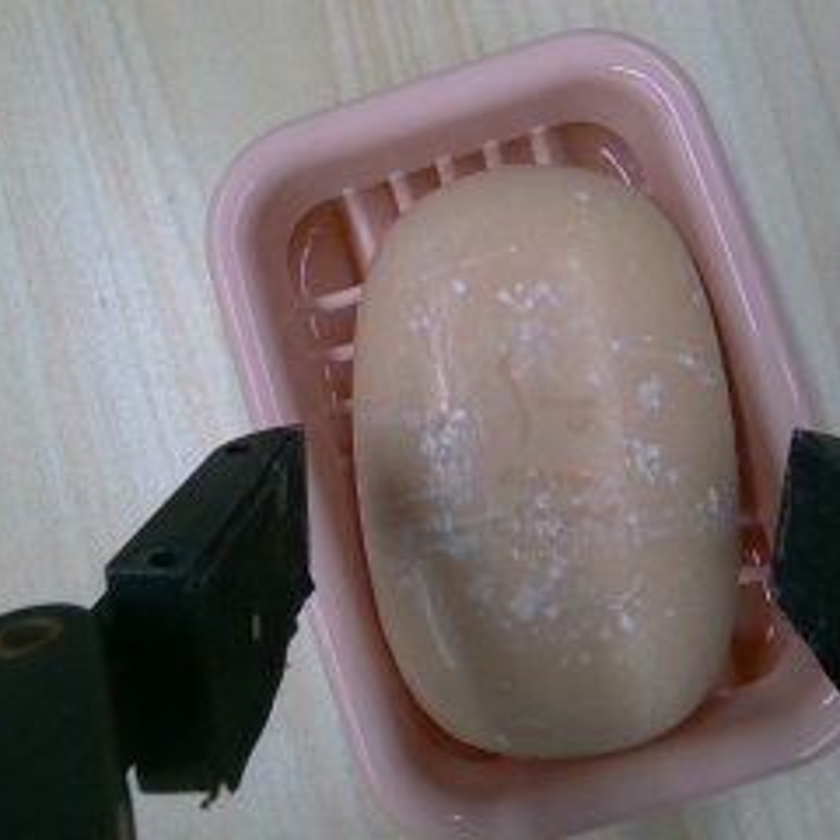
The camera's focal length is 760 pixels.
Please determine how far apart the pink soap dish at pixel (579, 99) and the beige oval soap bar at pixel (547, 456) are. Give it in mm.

It's about 61 mm.

